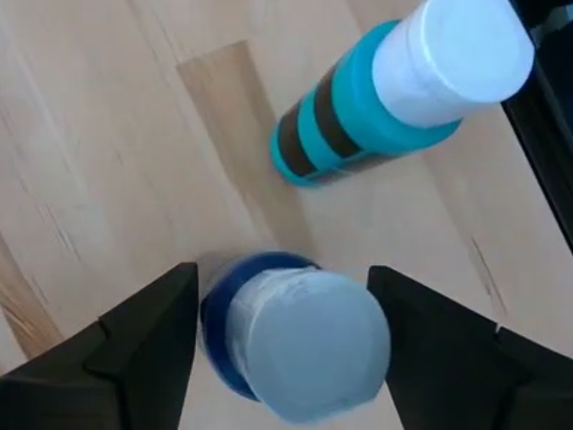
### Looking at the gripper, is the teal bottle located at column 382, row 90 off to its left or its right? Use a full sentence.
Relative to the end effector, the teal bottle located at column 382, row 90 falls on the right.

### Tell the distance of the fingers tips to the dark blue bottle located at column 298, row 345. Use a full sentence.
Measured from the fingertips, the dark blue bottle located at column 298, row 345 is 3 cm away.

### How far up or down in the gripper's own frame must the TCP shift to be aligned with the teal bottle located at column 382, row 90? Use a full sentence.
The up/down move of the end effector in its own frame that lines it up with the teal bottle located at column 382, row 90 is 5 cm up.

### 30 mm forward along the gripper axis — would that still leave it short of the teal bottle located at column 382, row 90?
No

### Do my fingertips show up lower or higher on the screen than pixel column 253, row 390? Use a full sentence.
In the picture, the fingertips appear higher than pixel column 253, row 390.

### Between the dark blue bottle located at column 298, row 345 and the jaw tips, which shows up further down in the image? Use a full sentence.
The dark blue bottle located at column 298, row 345 is further down in the image.

